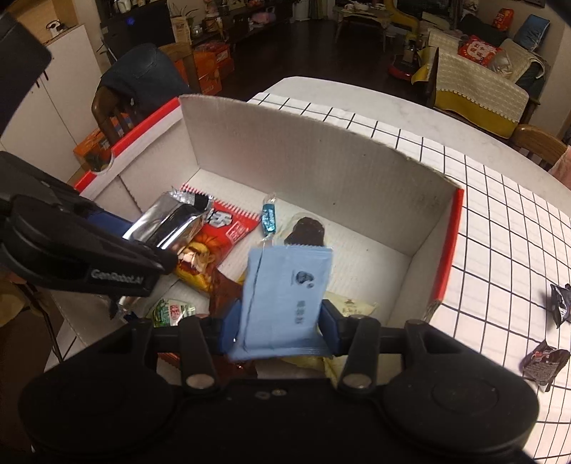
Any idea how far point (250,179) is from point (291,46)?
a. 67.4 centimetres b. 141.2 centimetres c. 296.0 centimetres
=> c
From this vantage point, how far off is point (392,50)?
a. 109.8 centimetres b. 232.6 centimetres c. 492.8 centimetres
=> b
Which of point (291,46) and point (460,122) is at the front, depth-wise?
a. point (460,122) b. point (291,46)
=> a
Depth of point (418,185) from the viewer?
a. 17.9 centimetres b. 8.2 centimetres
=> a
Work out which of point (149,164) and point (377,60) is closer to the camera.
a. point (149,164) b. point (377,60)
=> a
